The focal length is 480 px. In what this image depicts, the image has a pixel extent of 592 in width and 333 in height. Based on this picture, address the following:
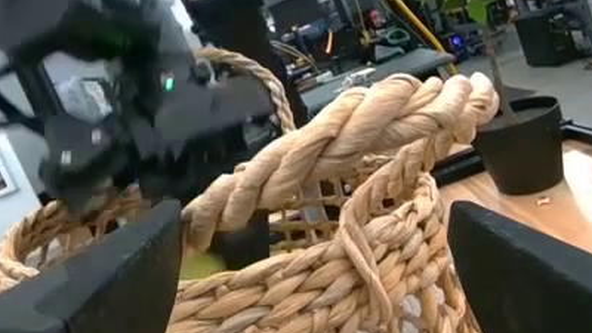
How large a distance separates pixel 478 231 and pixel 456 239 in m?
0.011

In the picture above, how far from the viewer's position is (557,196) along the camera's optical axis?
0.583 metres

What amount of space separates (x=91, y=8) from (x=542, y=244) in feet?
0.718

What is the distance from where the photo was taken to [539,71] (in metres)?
4.849

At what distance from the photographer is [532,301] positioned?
81mm

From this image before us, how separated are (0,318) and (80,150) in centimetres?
21.2

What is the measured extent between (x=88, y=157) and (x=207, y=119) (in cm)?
6.8

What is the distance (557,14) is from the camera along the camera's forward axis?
4586mm

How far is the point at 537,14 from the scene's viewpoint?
469.5 cm

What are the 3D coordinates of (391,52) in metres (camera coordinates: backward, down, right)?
(-1.488, -0.356, 0.296)

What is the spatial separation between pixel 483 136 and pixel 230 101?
0.460 metres

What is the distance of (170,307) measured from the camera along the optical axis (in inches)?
3.78

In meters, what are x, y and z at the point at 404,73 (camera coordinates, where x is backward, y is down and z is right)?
(-1.087, -0.212, 0.245)

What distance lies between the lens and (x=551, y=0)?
4.664 meters

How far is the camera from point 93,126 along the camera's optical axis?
25.5 cm

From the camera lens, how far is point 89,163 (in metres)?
0.249

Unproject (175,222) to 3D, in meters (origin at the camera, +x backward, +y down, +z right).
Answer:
(-0.096, 0.011, -0.024)
